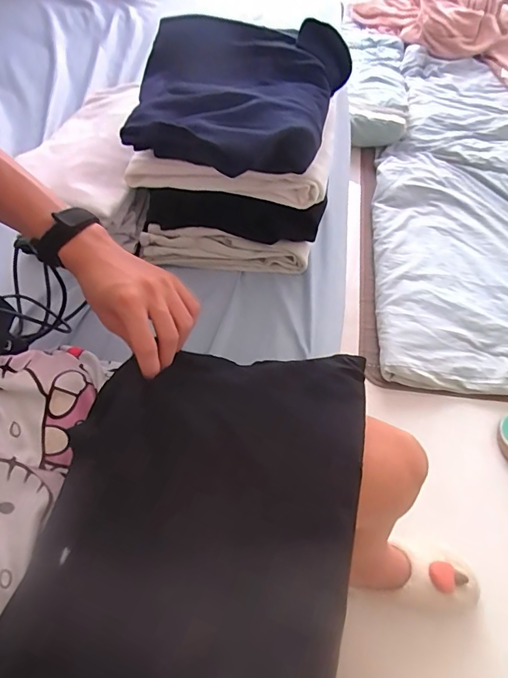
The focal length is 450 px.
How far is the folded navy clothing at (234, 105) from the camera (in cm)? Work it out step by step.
Endpoints: (141, 82), (347, 80)
Actual size ≈ 25.2 cm
Size in the image = √((347 − 141)² + (82 − 80)²) = 206 px
Depth = focal length × actual size ÷ size in the image = 450 × 25.2 ÷ 206 = 55.0 cm
